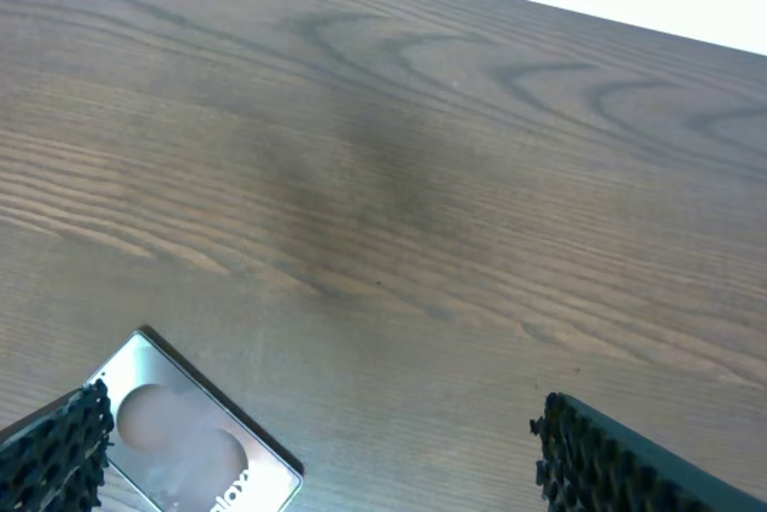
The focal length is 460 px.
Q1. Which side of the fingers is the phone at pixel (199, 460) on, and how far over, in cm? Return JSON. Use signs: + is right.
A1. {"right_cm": -9}

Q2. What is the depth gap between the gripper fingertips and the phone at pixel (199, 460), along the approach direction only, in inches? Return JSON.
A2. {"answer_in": 6}

